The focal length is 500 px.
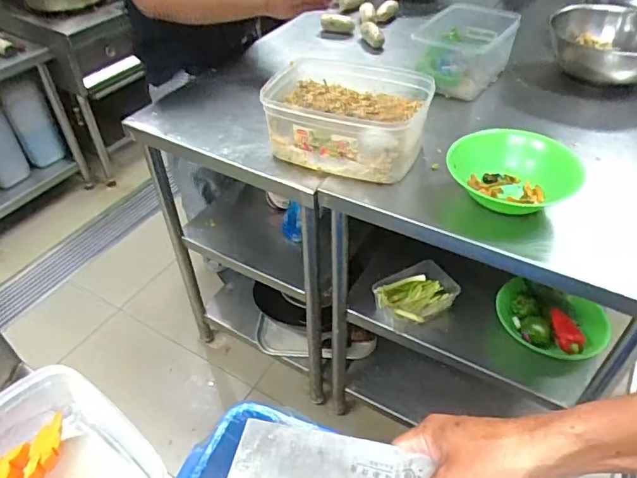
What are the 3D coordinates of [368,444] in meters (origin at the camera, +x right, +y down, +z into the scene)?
(0.045, 0.184, 0.449)

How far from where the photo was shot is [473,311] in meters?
1.109

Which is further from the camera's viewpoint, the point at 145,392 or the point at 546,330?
the point at 145,392

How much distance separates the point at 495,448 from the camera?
37.5cm

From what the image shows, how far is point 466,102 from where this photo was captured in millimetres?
1122

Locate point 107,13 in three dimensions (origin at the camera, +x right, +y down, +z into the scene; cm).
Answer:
(-72.5, -77.5, 172.6)

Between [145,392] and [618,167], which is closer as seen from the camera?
[618,167]

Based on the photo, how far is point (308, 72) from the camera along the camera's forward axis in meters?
1.019

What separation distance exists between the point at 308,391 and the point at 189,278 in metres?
0.480

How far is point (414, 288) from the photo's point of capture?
112.7 cm

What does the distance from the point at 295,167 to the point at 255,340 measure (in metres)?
0.689

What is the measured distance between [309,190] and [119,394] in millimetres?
857

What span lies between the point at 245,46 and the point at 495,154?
825 mm

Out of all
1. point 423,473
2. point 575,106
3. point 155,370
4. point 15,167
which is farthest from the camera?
point 15,167

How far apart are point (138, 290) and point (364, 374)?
842 mm

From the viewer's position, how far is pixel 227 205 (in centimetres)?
136.4

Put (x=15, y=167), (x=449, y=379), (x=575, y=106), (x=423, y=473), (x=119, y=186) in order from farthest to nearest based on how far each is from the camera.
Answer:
(x=119, y=186), (x=15, y=167), (x=449, y=379), (x=575, y=106), (x=423, y=473)

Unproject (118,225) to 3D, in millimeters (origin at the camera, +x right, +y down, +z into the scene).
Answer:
(-889, -60, 2232)

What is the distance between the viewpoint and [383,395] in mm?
1353

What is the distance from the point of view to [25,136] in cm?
188.1

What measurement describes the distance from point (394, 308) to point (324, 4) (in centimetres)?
71.4

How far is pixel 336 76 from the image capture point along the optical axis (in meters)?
1.016

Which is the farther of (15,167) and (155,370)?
(15,167)
